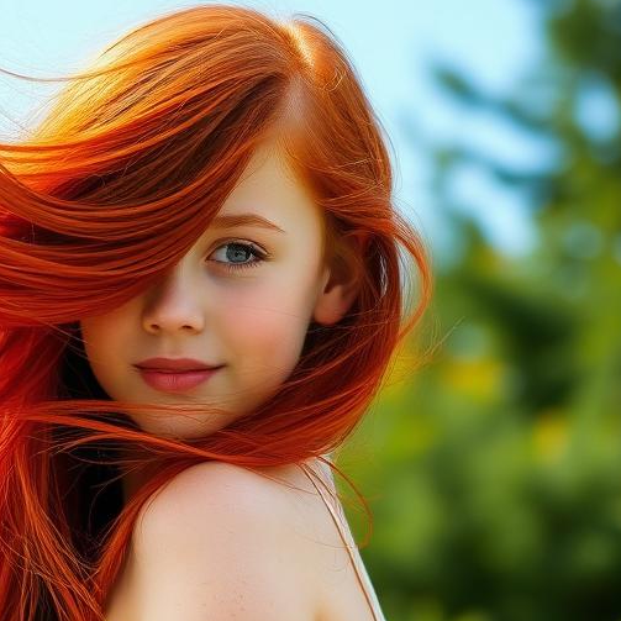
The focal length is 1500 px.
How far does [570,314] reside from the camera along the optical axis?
6.69 m

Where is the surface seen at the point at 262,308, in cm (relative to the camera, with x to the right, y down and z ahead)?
(-3, 0, 106)

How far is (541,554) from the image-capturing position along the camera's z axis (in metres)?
5.72

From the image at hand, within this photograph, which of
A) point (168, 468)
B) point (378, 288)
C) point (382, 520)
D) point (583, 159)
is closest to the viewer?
point (168, 468)

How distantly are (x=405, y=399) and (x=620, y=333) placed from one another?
0.98 m

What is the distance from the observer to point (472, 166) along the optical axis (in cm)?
743

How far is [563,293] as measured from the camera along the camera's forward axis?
22.2 feet

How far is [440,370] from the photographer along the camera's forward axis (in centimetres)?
631

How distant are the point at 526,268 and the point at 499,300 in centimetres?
25

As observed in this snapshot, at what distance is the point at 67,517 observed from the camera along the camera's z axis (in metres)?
1.12

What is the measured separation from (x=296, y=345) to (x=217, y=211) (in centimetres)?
12

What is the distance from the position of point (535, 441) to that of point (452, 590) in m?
0.66

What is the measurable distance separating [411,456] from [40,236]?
4.65m

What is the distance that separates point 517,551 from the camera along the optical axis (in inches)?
223

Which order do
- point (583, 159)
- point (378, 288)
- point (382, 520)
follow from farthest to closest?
point (583, 159) → point (382, 520) → point (378, 288)

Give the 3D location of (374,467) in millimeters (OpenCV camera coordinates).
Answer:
(230, 561, 5390)

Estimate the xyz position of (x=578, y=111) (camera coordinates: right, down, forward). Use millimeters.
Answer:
(1252, -928, 7264)

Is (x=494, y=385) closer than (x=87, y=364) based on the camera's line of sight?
No

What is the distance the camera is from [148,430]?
3.50ft

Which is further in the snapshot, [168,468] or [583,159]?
[583,159]

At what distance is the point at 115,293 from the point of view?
1.04m

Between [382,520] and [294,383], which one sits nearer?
[294,383]

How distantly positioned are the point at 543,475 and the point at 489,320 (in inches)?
49.0
